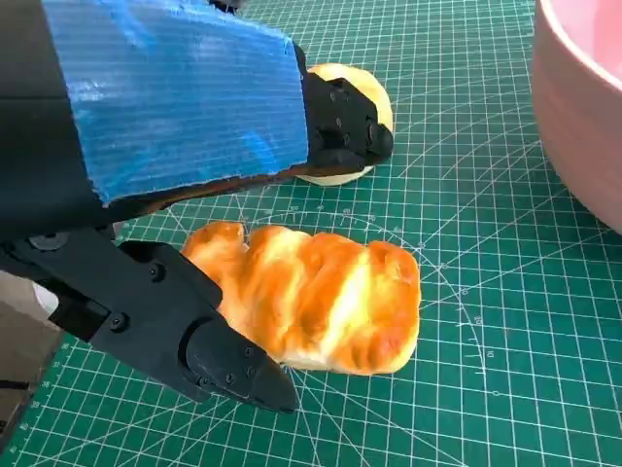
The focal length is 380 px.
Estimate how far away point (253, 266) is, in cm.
15.9
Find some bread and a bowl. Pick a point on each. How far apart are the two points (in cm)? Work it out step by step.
Bread: at (327, 302), depth ≈ 14.5 cm
Bowl: at (586, 167), depth ≈ 14.6 cm
Gap in the image plane ≈ 11.3 cm
Depth gap = 14.6 − 14.5 = 0.1 cm
Distance = √(gap in the image plane² + depth gap²) = √(11.3² + 0.1²) = 11.3 cm
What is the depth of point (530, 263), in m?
0.187
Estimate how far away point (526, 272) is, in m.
0.184
